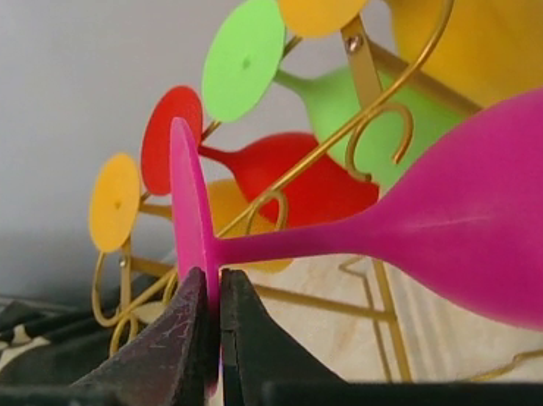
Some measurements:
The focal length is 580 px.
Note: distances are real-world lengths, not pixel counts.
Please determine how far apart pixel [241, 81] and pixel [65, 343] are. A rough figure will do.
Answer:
691 mm
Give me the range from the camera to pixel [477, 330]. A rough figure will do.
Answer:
548 mm
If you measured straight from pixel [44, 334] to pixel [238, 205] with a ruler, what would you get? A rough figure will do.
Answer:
597 mm
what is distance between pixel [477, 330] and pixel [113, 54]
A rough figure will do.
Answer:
465 mm
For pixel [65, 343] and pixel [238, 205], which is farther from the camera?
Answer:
pixel [65, 343]
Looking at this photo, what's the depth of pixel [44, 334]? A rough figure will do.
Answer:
896 mm
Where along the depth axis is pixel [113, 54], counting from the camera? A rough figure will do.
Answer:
617 mm
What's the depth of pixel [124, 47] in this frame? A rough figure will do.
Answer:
610 mm
